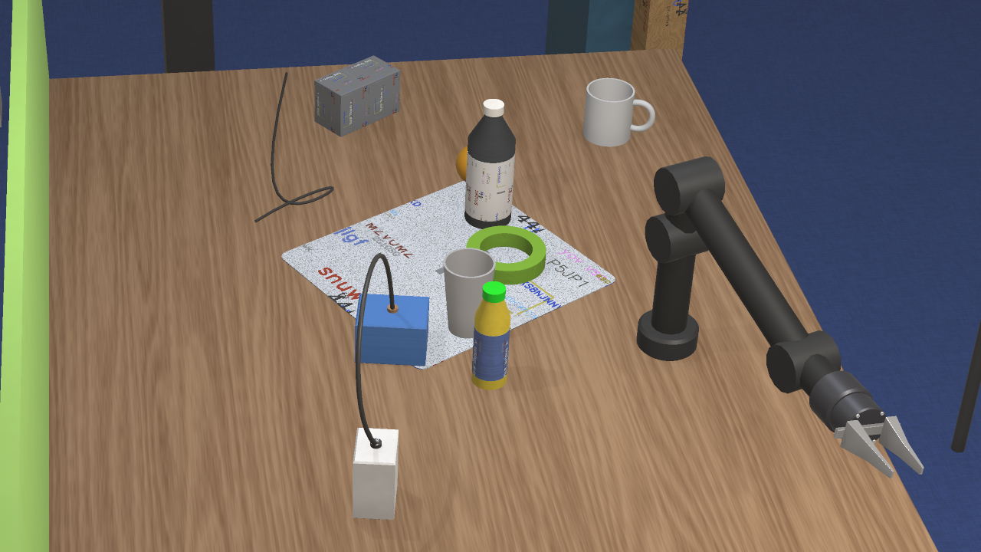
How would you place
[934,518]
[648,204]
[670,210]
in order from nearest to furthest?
[670,210]
[648,204]
[934,518]

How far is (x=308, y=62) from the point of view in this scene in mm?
5201

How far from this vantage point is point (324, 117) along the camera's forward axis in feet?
10.246

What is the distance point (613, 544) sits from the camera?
2.379m

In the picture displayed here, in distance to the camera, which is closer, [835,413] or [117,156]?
[835,413]

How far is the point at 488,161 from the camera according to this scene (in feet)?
9.343

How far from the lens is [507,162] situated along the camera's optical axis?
9.381 ft

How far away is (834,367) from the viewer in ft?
7.963

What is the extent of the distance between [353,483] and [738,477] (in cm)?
49.2

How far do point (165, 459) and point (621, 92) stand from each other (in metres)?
1.051

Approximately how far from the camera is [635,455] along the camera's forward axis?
2.515 metres

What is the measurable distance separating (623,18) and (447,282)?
191.5 centimetres

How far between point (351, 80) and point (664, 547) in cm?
105.5

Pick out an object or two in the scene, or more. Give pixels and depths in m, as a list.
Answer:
- mug (612,112): 3.090 m

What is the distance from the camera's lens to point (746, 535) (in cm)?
240.3

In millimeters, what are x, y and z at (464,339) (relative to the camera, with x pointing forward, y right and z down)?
(2696, -35, 86)

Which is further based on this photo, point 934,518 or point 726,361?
point 934,518

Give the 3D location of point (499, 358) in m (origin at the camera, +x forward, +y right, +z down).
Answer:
(2.584, 0.011, 0.107)
